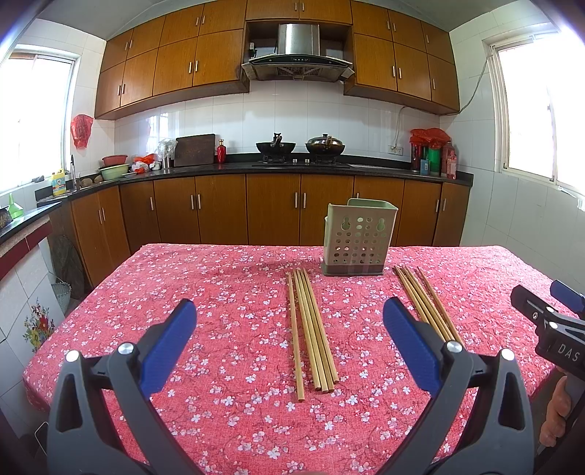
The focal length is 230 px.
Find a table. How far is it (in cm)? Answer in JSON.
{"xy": [183, 278], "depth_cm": 39.7}
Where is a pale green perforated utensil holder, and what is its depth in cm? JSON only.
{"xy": [358, 237], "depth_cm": 40.6}
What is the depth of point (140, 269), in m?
0.416
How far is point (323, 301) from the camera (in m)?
0.355
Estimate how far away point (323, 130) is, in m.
1.898
